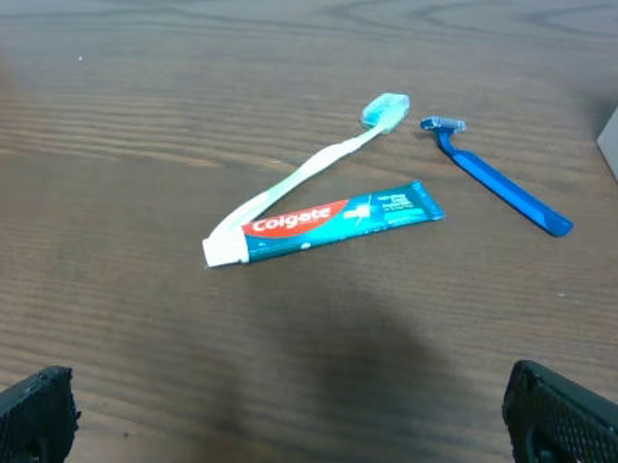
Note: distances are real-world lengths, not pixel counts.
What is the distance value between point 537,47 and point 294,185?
0.290 m

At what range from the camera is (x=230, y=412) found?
21.0 centimetres

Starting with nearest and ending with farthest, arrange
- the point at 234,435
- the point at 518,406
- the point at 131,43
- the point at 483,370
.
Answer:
the point at 518,406 → the point at 234,435 → the point at 483,370 → the point at 131,43

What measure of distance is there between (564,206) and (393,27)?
256mm

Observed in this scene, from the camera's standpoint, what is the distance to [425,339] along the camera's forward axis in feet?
0.775

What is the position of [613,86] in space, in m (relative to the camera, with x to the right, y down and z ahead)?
(0.250, -0.120, 0.386)

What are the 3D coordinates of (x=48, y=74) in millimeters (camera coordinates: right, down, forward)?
(-241, -145, 398)

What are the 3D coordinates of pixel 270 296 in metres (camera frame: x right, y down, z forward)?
(-0.022, 0.036, 0.251)

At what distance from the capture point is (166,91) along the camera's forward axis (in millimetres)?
380

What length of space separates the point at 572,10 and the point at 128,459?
55.5 cm

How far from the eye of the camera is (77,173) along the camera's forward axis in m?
0.313

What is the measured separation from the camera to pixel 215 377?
0.221m

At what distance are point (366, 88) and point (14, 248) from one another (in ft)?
0.951

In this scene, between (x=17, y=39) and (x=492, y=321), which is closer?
(x=492, y=321)

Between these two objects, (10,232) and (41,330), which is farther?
(10,232)

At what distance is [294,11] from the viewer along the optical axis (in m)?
0.476

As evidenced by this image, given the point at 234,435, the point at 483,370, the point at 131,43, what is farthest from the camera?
the point at 131,43

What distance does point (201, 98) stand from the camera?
0.374 meters

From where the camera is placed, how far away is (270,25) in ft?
1.496

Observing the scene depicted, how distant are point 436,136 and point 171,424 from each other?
10.33 inches

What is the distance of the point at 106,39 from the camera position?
438 mm

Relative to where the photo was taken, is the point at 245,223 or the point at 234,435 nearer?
the point at 234,435

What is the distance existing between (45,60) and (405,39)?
34.6 centimetres
